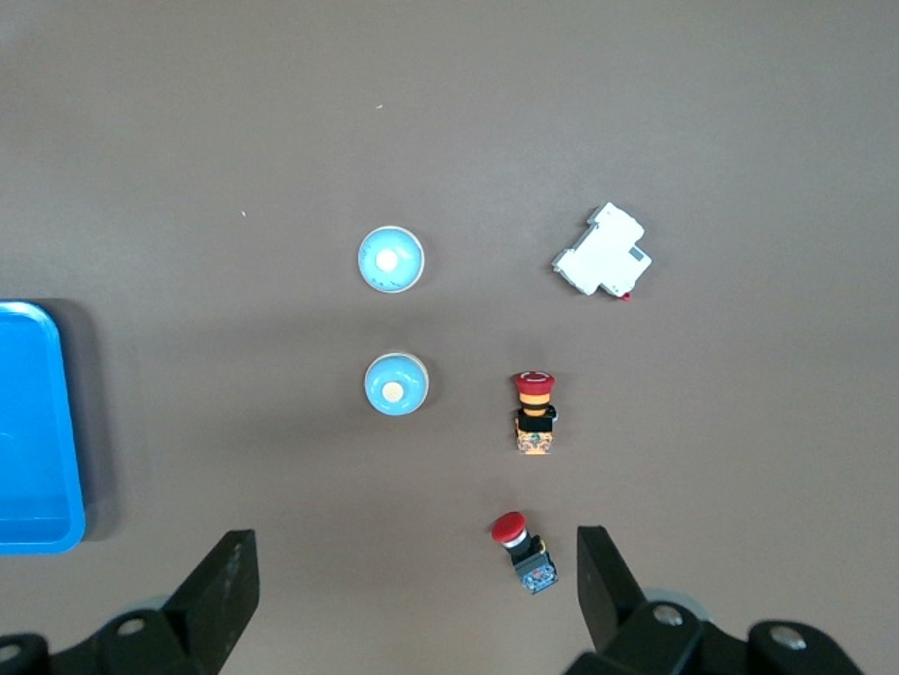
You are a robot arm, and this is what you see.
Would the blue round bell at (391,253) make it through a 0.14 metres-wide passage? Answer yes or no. yes
